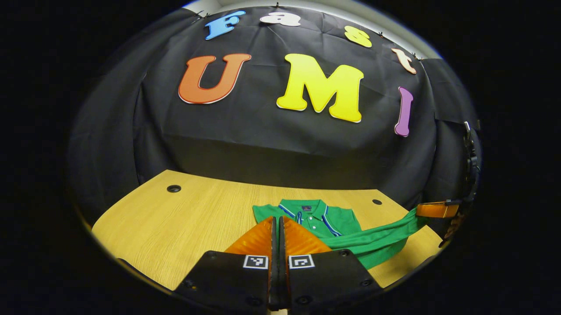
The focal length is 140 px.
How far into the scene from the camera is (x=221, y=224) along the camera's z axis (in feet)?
0.917

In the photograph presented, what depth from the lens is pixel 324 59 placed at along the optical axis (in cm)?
42.2

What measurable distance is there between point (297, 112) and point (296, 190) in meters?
0.334

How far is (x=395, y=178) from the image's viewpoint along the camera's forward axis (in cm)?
54.5

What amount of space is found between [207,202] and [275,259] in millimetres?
356

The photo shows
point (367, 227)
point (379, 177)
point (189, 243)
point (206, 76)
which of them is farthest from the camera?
point (379, 177)

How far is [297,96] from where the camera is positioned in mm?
461

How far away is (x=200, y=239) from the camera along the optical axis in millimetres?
213

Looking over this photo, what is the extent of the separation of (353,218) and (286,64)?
669 millimetres

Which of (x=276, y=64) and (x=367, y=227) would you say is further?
(x=276, y=64)

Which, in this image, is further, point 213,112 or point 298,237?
point 213,112

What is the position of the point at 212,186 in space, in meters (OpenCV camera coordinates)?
(-0.237, 0.100, 0.453)

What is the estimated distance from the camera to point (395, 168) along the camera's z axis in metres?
0.531

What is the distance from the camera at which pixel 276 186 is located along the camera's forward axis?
54.5cm

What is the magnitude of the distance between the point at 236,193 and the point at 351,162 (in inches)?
18.36

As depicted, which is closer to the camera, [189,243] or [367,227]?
[189,243]

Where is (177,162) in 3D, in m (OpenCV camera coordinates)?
(-0.426, 0.006, 0.477)

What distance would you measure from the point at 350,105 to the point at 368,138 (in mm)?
170

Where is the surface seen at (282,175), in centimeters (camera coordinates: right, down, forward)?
(1.0, 6.2, 53.0)

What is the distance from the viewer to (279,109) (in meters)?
0.472

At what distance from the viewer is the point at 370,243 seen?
0.222m

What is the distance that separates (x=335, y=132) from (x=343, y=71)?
0.321 meters

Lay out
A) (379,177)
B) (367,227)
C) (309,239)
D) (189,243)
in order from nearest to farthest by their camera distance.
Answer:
(309,239) < (189,243) < (367,227) < (379,177)
